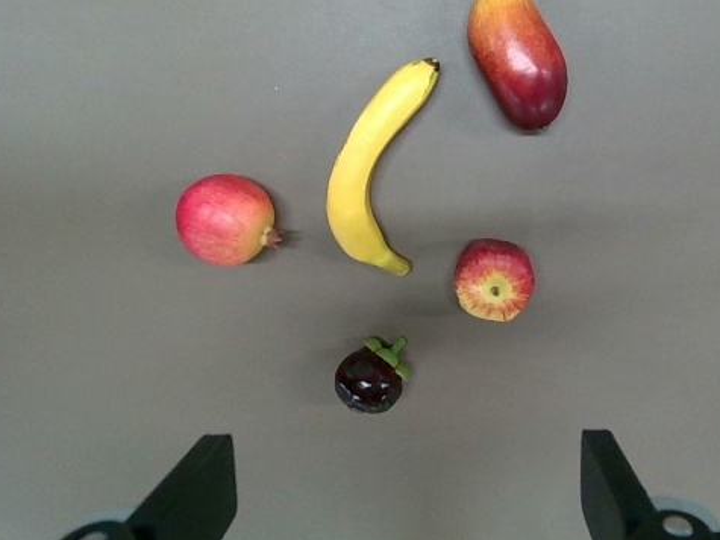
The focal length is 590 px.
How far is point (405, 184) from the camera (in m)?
0.528
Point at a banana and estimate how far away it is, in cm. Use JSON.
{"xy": [405, 91], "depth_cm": 48.1}
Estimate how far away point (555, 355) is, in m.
0.563
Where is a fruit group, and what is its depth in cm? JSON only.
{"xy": [520, 58], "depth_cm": 45.3}
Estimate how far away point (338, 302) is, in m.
0.554
